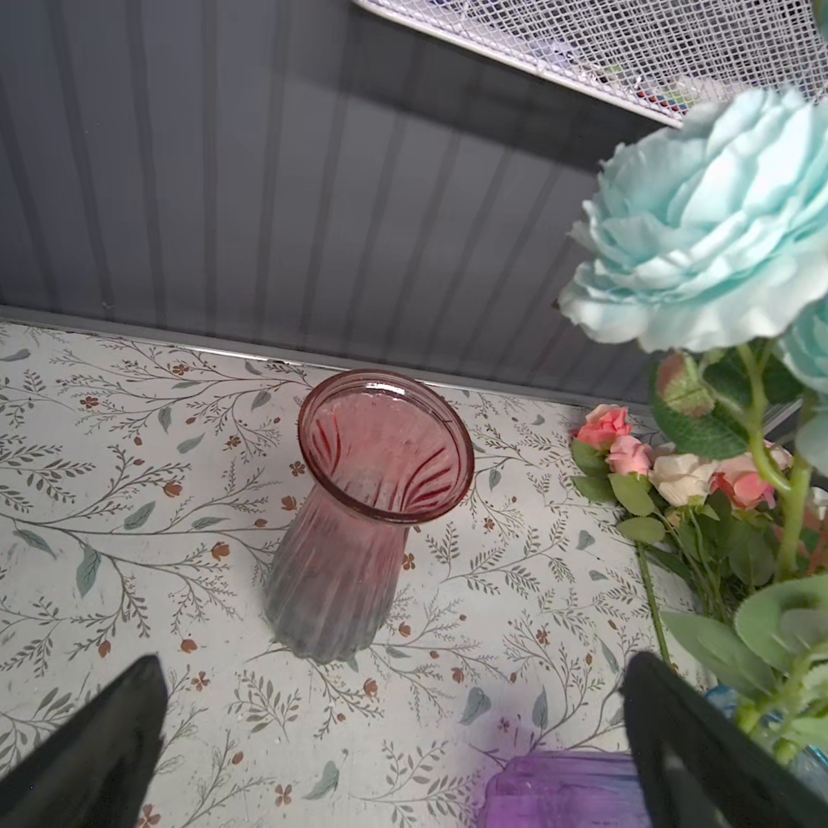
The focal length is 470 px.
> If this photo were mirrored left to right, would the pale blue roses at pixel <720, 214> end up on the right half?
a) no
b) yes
a)
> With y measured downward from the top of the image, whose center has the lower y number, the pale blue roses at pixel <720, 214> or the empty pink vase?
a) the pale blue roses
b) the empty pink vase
a)
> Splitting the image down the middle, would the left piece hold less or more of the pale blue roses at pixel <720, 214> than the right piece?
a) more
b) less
b)
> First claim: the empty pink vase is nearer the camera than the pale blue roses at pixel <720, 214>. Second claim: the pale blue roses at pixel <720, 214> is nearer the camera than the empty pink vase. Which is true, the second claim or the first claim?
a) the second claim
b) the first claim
a)
